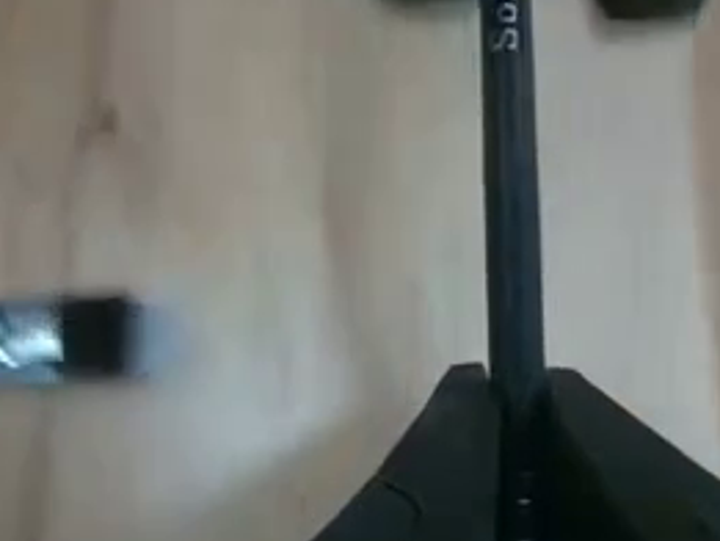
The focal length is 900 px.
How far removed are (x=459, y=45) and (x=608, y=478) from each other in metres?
0.08

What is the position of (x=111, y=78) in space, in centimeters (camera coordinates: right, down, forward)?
(-3.2, -2.5, 11.8)

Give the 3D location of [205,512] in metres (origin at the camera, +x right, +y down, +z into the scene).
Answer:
(-0.018, 0.029, 0.109)

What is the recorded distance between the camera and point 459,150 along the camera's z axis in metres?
0.13

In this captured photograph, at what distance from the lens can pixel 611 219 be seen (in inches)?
5.45

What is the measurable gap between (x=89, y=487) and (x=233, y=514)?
17 mm

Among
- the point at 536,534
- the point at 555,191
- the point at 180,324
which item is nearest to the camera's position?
the point at 536,534

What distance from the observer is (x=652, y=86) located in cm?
14.8

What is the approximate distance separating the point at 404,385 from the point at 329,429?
0.01 metres

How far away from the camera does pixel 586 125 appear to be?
14.1cm

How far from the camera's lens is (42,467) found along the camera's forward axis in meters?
0.10

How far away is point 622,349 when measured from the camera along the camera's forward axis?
0.437 ft

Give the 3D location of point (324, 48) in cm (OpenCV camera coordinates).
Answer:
(-0.5, -3.2, 12.9)

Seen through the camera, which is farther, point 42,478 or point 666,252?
point 666,252

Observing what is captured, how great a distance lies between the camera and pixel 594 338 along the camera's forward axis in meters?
0.13

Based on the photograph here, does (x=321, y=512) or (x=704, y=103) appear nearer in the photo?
(x=321, y=512)

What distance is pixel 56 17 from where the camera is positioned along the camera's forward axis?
0.385 feet

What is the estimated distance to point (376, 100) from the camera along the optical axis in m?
0.13

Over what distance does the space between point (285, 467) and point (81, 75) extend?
0.183ft

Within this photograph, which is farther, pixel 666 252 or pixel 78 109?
pixel 666 252

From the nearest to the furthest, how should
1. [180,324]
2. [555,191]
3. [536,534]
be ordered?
[536,534]
[180,324]
[555,191]

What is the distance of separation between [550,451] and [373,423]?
3.4 cm
